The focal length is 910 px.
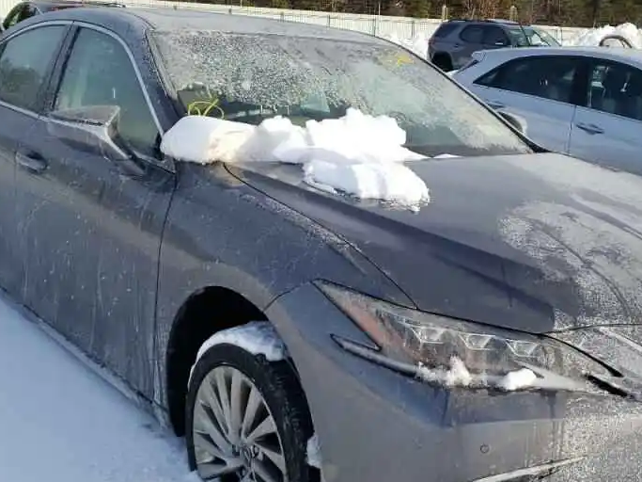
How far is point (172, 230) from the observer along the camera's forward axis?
2960 mm

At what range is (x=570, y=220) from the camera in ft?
8.95

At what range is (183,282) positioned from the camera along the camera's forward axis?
2874 mm

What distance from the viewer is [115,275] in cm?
327

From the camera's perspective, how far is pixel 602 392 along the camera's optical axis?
2.14 meters

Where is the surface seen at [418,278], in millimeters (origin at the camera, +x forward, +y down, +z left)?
(2353, 97, -254)

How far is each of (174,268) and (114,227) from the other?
45cm

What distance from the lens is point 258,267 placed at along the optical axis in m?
2.60

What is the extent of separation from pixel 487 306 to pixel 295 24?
2211 mm

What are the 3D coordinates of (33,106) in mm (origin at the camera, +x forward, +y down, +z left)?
(4121, -578, 1250)

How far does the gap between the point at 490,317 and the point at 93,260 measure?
1707 millimetres

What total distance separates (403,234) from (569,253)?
18.2 inches

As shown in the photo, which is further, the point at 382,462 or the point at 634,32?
the point at 634,32

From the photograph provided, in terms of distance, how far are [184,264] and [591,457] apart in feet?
4.56

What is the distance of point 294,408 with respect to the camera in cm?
243

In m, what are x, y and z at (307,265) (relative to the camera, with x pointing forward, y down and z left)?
(2.48, 0.07, 0.03)

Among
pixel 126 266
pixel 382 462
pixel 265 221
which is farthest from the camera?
pixel 126 266

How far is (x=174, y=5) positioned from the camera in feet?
119

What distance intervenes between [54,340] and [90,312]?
0.44m

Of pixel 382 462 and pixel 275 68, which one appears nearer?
pixel 382 462

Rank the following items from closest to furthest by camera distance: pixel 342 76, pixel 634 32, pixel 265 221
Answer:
pixel 265 221
pixel 342 76
pixel 634 32

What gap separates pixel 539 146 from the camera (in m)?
3.93

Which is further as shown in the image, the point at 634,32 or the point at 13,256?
the point at 634,32
